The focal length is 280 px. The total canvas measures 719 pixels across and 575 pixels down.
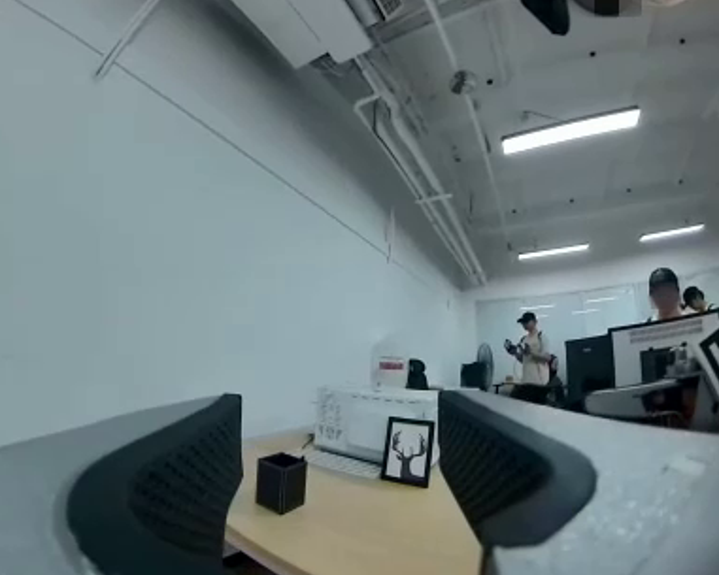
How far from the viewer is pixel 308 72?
1.880 meters

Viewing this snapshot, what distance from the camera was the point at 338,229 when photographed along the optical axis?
84.10 inches

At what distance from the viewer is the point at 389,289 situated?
9.327 ft

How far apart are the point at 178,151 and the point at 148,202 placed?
295 mm

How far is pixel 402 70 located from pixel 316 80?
970 mm

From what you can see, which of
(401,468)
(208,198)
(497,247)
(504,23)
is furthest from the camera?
(497,247)

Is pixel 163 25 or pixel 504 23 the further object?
pixel 504 23

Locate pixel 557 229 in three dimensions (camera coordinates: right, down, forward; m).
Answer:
(3.956, -1.085, 4.959)

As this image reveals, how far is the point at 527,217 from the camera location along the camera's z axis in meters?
4.894

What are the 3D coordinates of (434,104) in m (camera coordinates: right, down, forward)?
(0.858, -1.998, 2.701)

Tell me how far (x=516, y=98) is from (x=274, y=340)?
334.0 cm

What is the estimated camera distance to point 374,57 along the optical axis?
1.601 meters

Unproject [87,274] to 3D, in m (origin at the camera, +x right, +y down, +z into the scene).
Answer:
(-0.935, -0.023, 0.741)

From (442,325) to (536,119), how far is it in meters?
3.182

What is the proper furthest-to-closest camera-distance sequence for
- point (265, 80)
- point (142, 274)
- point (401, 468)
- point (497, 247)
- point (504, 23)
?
point (497, 247)
point (504, 23)
point (265, 80)
point (142, 274)
point (401, 468)

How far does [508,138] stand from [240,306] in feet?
7.941

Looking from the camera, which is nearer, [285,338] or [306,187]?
[285,338]

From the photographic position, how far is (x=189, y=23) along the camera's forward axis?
100.4cm

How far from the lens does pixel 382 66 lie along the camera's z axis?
5.498 feet

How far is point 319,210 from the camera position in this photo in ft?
6.413

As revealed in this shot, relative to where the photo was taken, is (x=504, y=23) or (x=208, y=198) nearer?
(x=208, y=198)

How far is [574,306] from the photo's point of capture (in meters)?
4.796

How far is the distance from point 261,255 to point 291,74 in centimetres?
146.8
